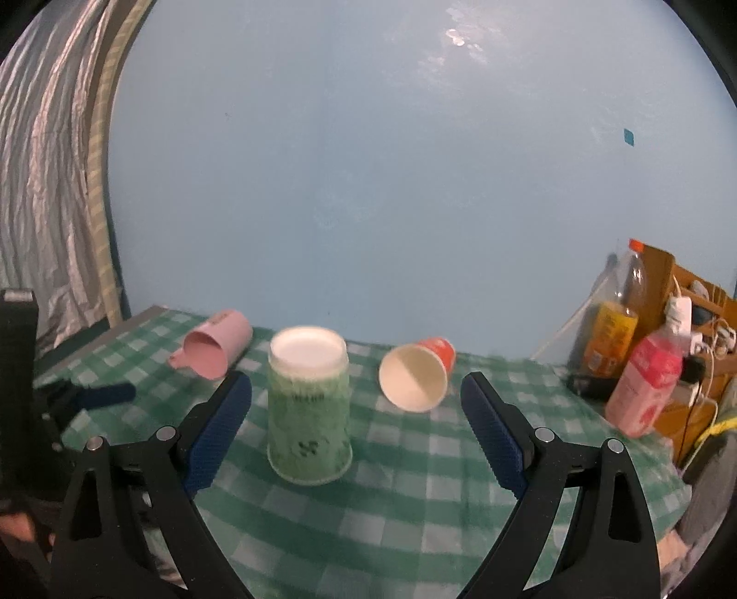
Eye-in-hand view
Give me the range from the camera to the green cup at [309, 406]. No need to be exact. 0.19 m
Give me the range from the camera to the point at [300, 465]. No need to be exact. 0.21 m
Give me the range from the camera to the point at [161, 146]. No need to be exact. 0.41 m
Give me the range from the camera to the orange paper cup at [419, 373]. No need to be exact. 0.37 m
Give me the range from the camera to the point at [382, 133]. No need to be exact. 0.36 m
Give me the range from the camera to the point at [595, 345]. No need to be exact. 0.37 m
